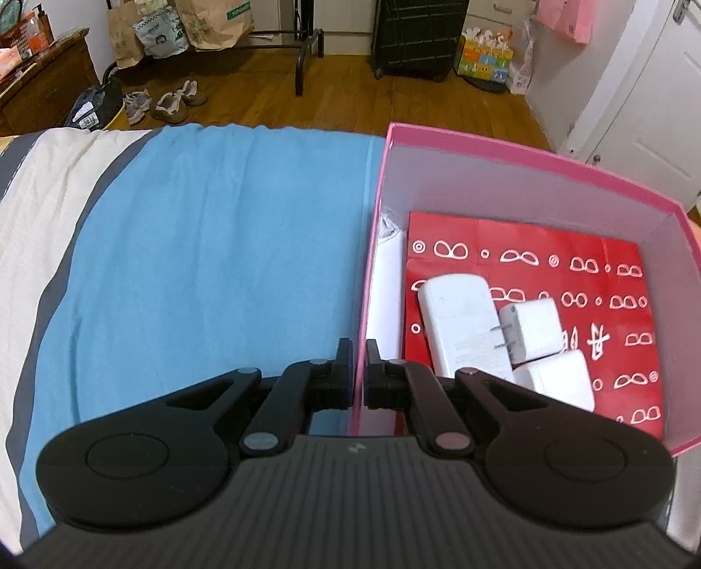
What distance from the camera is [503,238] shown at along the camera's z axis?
0.810 ft

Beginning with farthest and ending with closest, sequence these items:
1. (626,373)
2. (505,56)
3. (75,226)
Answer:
(505,56), (75,226), (626,373)

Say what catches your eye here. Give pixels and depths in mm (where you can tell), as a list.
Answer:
- blue cloth (211,244): 272 mm
- pink box (525,154): 192 mm
- chargers (532,324): 201 mm
- bed (65,244)

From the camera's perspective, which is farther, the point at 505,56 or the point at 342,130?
the point at 505,56

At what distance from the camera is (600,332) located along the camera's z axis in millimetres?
216

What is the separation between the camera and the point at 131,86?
1125mm

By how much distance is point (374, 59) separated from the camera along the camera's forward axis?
1186 millimetres

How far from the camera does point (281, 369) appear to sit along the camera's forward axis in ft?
0.732

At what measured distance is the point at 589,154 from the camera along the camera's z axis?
1.013 m

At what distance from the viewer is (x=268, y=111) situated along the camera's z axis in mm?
1063

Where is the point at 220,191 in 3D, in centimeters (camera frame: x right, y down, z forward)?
(-13.4, -8.0, 30.3)

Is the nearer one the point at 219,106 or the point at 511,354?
the point at 511,354

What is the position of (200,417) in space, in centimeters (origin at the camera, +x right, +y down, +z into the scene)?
(-3.5, 3.3, 6.4)

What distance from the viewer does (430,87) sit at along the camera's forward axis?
1231mm

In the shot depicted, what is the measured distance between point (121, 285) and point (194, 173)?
144 millimetres

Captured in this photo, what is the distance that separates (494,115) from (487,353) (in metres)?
1.312

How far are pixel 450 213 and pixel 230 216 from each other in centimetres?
19.5

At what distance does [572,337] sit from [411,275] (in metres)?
0.145
